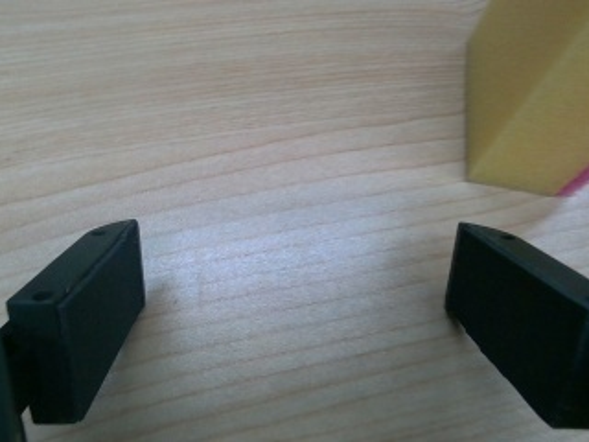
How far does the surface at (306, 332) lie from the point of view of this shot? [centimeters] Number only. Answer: 10.1
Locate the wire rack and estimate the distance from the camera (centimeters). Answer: Not in this picture
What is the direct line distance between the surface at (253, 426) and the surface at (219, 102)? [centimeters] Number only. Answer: 10.1
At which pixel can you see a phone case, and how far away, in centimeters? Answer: No phone case in view
